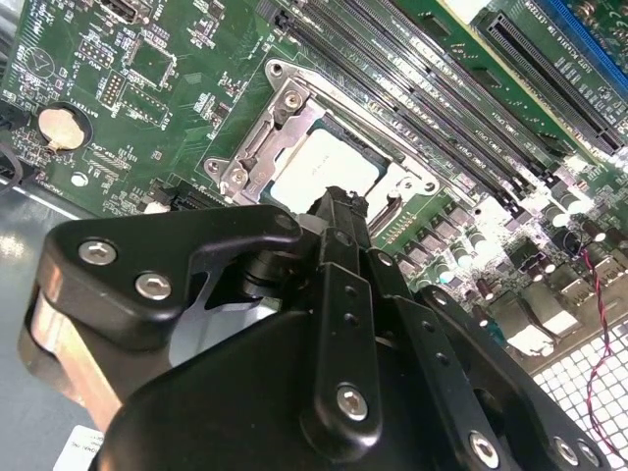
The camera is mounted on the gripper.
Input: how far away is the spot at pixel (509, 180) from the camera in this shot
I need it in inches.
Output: 8 in, roughly.
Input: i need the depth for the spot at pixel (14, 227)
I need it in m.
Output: It's 0.18 m away.
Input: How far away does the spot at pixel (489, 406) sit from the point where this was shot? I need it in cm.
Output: Its depth is about 9 cm.
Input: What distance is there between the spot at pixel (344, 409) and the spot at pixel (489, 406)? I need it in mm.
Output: It's about 50 mm.
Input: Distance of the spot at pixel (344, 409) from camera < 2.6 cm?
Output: no
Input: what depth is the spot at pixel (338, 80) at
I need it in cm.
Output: Somewhere near 17 cm.
